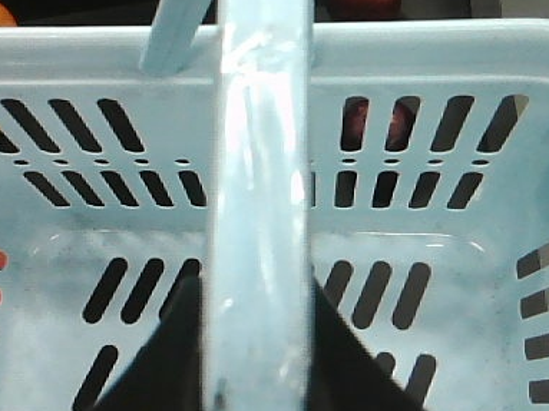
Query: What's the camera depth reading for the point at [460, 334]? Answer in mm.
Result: 324 mm
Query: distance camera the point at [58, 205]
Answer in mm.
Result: 344 mm
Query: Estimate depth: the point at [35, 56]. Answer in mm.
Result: 219 mm
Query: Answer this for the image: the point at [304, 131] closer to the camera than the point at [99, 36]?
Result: yes
